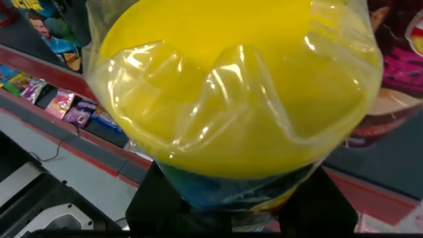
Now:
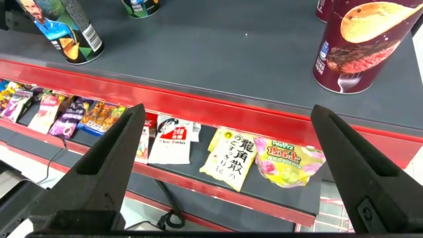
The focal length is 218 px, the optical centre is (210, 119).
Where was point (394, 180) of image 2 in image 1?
on the gripper
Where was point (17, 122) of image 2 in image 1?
[35, 104]
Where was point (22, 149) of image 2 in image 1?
[35, 126]
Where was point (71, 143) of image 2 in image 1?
[84, 131]
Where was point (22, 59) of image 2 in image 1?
[52, 63]
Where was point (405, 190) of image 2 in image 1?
on the gripper
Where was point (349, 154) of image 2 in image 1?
on the gripper
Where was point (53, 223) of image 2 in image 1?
on the gripper
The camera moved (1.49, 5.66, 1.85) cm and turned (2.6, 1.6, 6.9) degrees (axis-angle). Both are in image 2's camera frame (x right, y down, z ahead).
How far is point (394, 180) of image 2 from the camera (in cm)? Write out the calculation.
Match in image 1: it moves with the camera, so can't triangulate
Depth ≈ 7.5 cm
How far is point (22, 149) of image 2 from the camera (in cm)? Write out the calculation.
Match in image 1: (35, 126)
Lens distortion: small
Corrected for the turn = (35, 126) rotated by (-2.6, -1.6, -6.9) degrees = (27, 158)
Parallax in y = 158 - 149 = 9 px, too small to triangulate
Depth ≈ 128.4 cm
